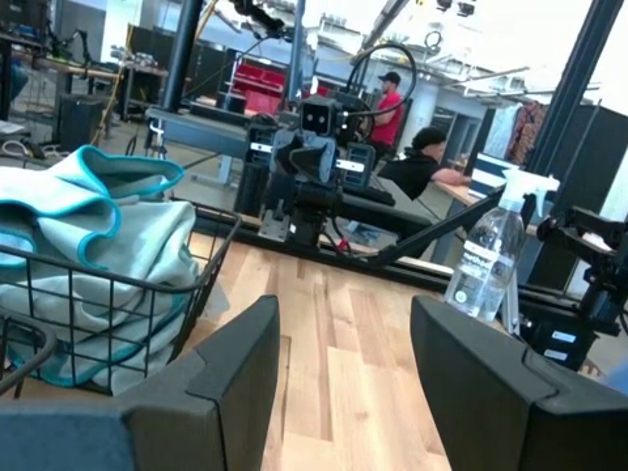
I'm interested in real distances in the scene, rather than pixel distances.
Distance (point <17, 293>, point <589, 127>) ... 4.176 m
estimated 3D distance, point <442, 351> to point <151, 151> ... 1.242 m
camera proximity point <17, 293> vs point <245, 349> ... point <245, 349>
